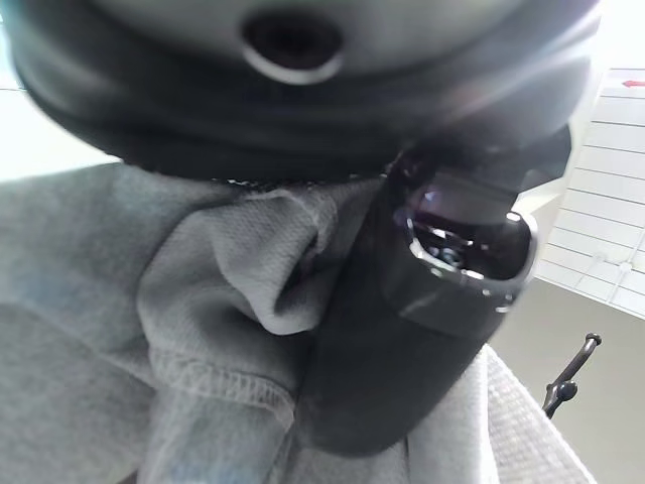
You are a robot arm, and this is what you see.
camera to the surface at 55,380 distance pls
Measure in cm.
Approx. 7.5 centimetres.
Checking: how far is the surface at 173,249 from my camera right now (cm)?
Approx. 6.8 centimetres.
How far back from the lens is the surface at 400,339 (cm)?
Approx. 6.5 centimetres.
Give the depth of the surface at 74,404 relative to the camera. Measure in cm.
Approx. 7.6 centimetres.
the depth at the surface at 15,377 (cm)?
Approx. 7.2 centimetres.
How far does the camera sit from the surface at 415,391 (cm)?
Approx. 7.0 centimetres.
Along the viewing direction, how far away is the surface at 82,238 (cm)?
Approx. 7.2 centimetres.
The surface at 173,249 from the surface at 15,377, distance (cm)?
Approx. 5.1 centimetres.
